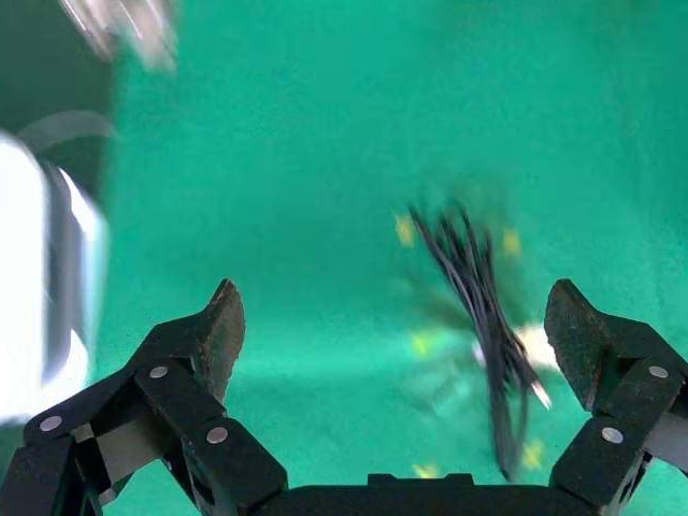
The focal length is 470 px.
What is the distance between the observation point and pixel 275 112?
0.960ft

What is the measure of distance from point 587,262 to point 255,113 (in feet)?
0.748

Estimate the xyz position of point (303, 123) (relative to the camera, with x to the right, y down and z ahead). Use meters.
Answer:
(-0.025, -0.084, 0.293)

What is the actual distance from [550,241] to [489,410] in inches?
4.40

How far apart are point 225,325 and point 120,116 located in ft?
0.704

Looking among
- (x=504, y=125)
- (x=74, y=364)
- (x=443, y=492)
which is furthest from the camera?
(x=504, y=125)

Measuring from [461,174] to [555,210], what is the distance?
65mm

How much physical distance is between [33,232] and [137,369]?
0.698ft

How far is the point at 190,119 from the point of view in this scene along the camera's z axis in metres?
0.287

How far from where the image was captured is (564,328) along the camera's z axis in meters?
0.131

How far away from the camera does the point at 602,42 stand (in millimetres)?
325

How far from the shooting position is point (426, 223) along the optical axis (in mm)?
286

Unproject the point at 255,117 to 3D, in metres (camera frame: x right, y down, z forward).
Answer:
(-0.054, -0.086, 0.291)

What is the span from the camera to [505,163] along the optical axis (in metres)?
0.299

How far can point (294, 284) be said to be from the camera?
0.272m

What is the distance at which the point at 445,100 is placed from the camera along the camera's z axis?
0.998ft

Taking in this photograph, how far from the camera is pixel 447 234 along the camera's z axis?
286mm

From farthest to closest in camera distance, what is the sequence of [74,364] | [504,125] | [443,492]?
[504,125] > [74,364] > [443,492]

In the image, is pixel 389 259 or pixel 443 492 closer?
pixel 443 492

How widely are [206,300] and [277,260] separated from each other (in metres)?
0.045

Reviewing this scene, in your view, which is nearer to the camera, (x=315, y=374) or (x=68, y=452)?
(x=68, y=452)

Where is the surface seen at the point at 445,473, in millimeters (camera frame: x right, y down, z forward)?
(57, 120, 257)

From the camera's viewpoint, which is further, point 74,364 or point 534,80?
point 534,80
